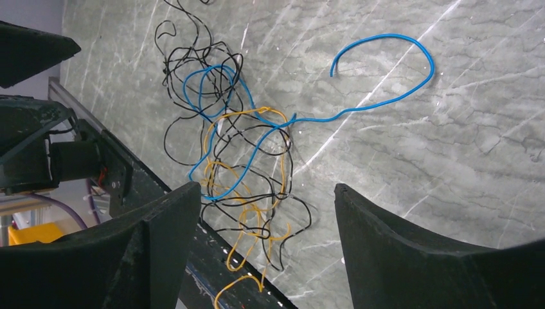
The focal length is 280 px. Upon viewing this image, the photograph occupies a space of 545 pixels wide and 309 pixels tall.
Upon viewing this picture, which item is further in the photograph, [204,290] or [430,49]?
[204,290]

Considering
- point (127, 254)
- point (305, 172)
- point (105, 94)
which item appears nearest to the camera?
point (127, 254)

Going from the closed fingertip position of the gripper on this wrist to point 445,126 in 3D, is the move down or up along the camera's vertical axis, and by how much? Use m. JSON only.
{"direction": "up", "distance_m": 0.035}

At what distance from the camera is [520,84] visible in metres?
0.148

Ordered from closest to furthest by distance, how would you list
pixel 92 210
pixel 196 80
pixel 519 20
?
pixel 519 20, pixel 196 80, pixel 92 210

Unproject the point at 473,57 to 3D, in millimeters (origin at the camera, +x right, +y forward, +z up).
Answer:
(114, 159, 55)

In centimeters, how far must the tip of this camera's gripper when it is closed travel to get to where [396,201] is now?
9.9

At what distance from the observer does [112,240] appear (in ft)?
0.237

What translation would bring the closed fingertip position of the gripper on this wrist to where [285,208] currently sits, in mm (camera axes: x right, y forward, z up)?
(12, 102, -31)

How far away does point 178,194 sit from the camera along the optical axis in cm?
12.0

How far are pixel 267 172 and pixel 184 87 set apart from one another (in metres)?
0.153

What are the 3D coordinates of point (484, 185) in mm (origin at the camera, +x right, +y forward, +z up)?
(121, 161, -19)

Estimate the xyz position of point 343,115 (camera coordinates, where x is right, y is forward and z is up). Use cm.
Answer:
(5.0, 21.1, 2.8)

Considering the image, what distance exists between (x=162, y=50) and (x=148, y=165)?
6.18 inches

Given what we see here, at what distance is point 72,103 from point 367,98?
0.588 m

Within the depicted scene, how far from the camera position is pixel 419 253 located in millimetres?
61

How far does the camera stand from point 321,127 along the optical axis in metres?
0.223

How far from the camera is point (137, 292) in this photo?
0.083 m

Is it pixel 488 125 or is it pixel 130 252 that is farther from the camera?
pixel 488 125

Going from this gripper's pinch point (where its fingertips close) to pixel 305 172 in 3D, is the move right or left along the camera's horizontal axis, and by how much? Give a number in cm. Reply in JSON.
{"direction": "right", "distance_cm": 2.9}

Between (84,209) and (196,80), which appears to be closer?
(196,80)

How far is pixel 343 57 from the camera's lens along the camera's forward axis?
0.677 ft

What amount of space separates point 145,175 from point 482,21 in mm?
400

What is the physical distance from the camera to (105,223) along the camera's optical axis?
88mm

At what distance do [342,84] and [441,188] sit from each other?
0.099 meters

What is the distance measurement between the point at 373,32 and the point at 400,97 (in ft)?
0.162

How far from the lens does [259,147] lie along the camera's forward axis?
0.263 m
